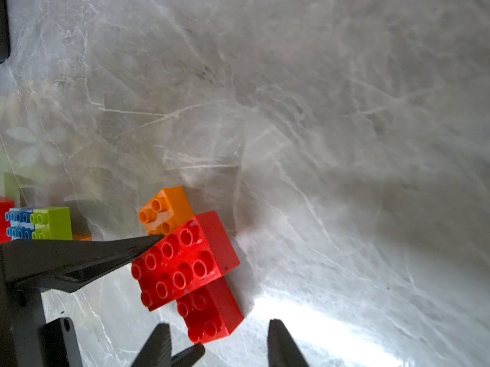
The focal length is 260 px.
- Euclidean distance to the red block seen at (193, 257) from fingertips: 5cm.
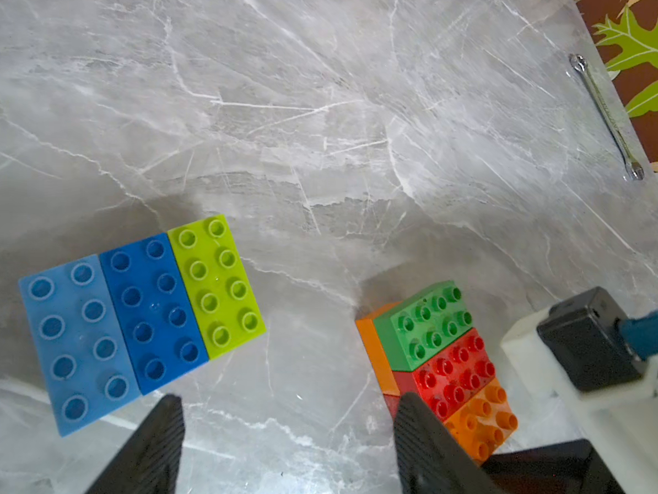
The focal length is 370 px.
- Euclidean distance to the red block seen at (454, 374) from fingertips: 18cm.
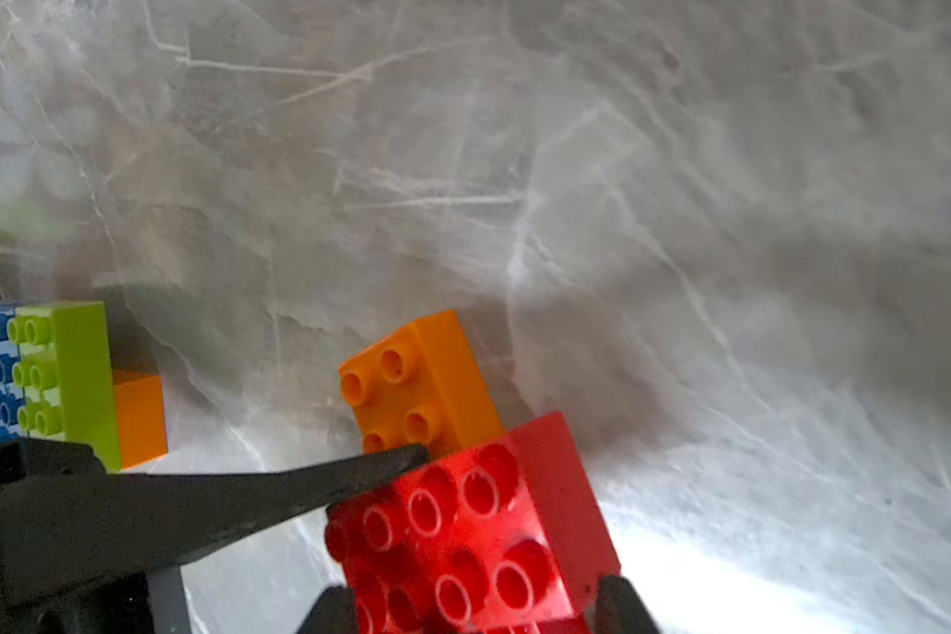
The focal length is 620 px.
- Euclidean distance to the red block seen at (480, 545) from fingertips: 3cm.
